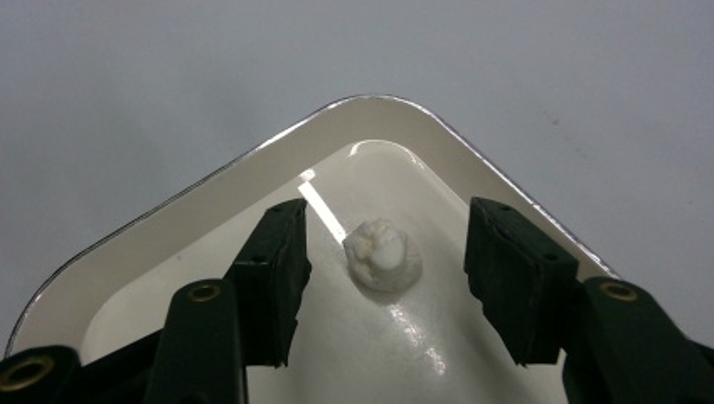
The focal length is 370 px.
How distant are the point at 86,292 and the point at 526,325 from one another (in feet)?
0.420

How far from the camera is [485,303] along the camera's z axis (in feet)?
0.282

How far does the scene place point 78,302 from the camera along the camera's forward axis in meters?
0.115

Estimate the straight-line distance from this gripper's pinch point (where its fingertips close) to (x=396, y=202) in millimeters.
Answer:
22

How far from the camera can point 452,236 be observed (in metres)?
0.125

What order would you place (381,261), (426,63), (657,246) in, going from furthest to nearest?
1. (426,63)
2. (657,246)
3. (381,261)

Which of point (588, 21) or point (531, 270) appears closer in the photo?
point (531, 270)

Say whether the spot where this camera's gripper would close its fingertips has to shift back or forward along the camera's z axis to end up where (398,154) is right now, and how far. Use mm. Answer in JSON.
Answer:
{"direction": "forward", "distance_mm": 30}

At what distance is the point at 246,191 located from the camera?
0.133 metres

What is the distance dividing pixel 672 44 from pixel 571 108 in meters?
0.064

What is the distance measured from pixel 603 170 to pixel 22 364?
0.551 feet

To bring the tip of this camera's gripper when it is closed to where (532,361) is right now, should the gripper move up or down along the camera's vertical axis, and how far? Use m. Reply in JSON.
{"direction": "down", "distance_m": 0.025}

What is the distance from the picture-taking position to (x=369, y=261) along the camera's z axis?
0.105m

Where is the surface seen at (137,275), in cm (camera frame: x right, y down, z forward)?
(-7.5, 2.5, 12.5)

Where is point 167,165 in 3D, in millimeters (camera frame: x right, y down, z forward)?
(-78, -15, 150)

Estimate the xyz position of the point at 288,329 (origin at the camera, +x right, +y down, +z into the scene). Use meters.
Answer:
(-0.014, 0.027, 0.076)

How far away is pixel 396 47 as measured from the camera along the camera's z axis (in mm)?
175

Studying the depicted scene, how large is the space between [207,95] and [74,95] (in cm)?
6.6

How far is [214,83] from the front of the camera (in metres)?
0.171

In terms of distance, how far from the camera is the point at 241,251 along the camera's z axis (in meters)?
0.071

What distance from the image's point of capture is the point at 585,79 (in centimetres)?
15.8

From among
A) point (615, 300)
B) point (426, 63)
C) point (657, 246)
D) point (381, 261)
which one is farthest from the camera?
point (426, 63)

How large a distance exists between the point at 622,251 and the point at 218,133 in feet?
0.521

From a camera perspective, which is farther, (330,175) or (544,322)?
(330,175)

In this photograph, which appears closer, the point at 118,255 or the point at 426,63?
the point at 118,255

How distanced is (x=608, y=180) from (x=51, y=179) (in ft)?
0.723

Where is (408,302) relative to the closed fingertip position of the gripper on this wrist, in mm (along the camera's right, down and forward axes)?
(8, 25, 4)
